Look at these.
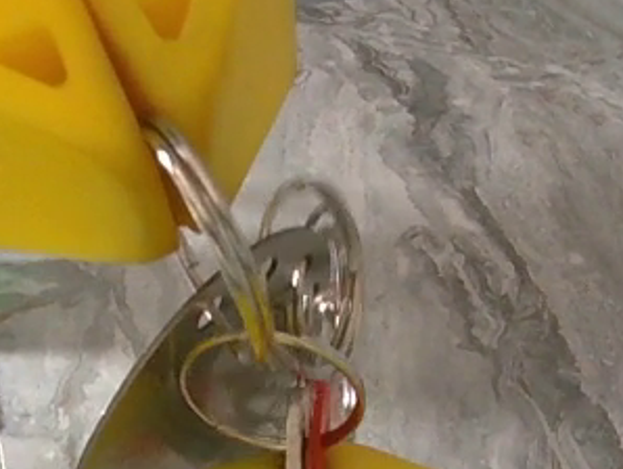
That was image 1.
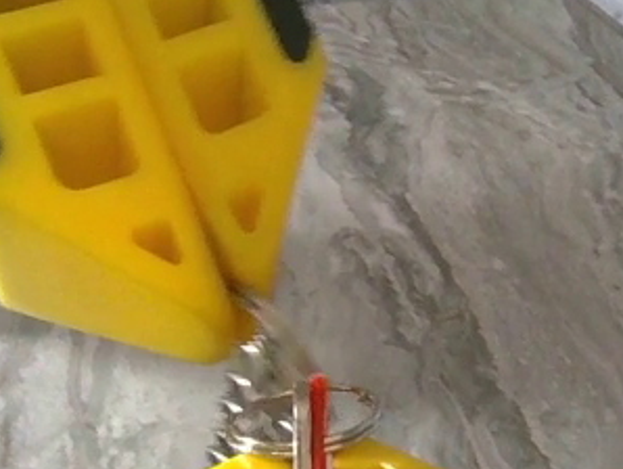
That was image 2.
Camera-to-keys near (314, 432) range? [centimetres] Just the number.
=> 8.7
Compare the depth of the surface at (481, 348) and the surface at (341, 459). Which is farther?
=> surface at (481, 348)
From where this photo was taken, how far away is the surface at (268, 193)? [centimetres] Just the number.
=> 10.4
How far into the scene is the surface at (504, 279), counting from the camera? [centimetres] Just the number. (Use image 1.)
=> 51.8
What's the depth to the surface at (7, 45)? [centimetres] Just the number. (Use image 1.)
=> 6.4
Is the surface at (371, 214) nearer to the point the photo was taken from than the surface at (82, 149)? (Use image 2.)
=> no
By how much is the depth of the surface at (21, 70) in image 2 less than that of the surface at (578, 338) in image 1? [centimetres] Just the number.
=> 38.9
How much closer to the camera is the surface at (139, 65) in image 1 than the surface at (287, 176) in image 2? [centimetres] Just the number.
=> 4.0
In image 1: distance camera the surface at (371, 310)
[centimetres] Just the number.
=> 49.2
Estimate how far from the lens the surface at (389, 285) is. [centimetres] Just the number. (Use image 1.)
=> 50.8
